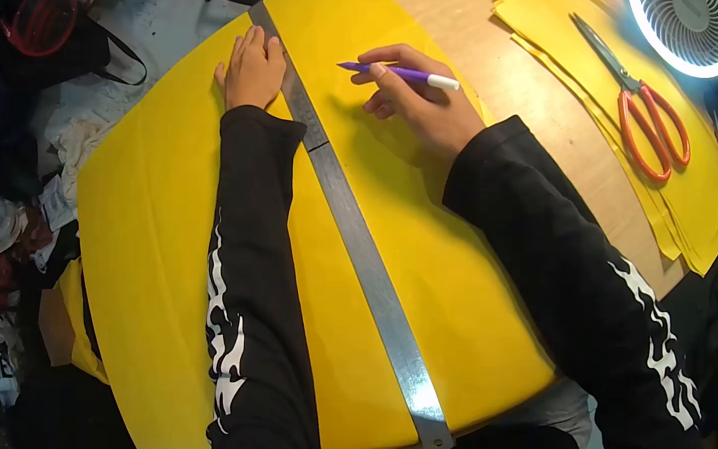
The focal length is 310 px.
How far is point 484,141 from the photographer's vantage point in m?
0.212

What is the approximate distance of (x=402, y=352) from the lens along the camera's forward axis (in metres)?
0.261

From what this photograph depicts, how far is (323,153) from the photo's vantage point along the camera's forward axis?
1.001ft

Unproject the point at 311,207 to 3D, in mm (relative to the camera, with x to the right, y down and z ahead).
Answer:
(-46, -17, 303)

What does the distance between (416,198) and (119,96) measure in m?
1.347

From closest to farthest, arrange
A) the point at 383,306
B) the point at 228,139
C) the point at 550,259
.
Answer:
the point at 550,259 < the point at 383,306 < the point at 228,139

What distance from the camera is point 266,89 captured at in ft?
1.008

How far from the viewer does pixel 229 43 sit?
37.2 centimetres

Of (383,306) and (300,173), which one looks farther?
(300,173)

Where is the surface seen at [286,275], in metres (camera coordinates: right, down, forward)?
(-0.064, 0.045, 0.268)

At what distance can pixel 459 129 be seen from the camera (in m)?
0.217

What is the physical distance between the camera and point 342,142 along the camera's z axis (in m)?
0.302

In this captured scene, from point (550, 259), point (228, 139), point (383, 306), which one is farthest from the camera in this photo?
point (228, 139)

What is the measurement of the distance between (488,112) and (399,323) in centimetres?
21.3

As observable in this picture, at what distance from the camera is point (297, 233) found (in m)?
0.302

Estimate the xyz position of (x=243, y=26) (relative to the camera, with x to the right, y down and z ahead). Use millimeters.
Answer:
(-164, -298, 372)

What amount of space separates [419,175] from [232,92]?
218 mm

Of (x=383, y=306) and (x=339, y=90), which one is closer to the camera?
(x=383, y=306)

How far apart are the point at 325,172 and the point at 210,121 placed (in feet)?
0.652

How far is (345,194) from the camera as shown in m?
0.294

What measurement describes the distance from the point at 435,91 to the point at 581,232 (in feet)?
0.496

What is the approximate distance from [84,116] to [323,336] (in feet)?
4.478

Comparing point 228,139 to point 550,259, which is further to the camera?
point 228,139
